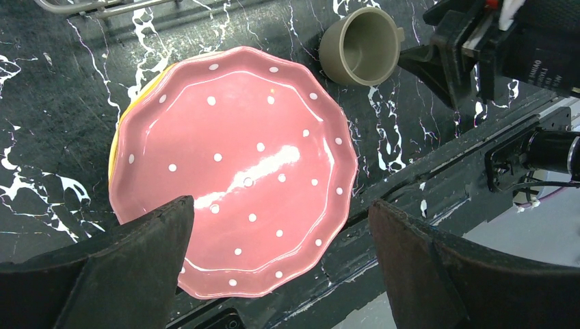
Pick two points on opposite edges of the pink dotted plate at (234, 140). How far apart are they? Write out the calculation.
Physical size ≈ 19.2 cm
Edges: (157, 85), (319, 258)
Size in pixels = √((319 - 157)² + (258 - 85)²) = 237 px
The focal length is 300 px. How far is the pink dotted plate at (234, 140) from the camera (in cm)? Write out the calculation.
Distance = focal length × physical size / size in pixels = 300 × 19.2 / 237 = 24.3 cm
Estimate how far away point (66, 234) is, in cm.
24.3
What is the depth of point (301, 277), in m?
0.350
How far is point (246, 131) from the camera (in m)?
0.238
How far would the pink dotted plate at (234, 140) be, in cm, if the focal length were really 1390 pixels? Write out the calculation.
Distance = focal length × physical size / size in pixels = 1390 × 19.2 / 237 = 112.6 cm
